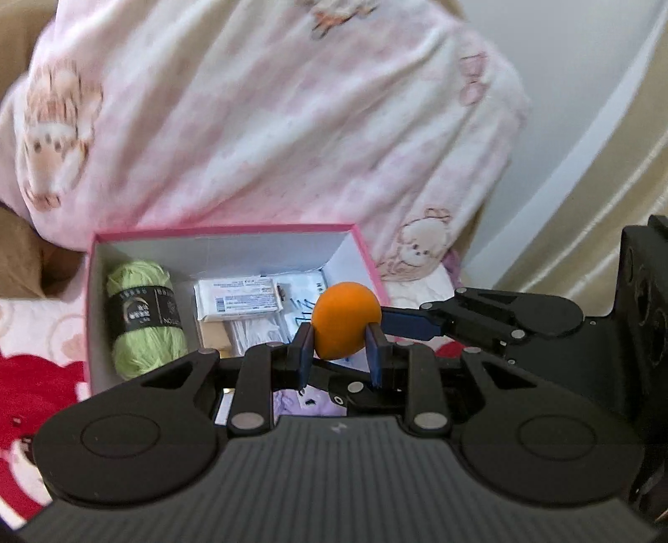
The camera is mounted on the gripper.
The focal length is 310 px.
Question: From this vantage point, how far off is pixel column 575, row 126? Round it.
Answer: approx. 0.60m

Question: Please report how much more distance separates the camera from pixel column 572, row 228 than from pixel column 237, row 308. Round it.
Answer: approx. 0.25m

Question: does pixel column 105, row 146 sit closer to the lens than pixel column 424, row 393 does
Answer: no

Question: Is it pixel column 277, row 68 or pixel column 489, row 138 that's farther from the camera?
Answer: pixel column 489, row 138

Question: How far would I have to move to get from pixel column 575, row 126 to pixel column 277, row 68 in a straight line? Round it.
Answer: approx. 0.81m

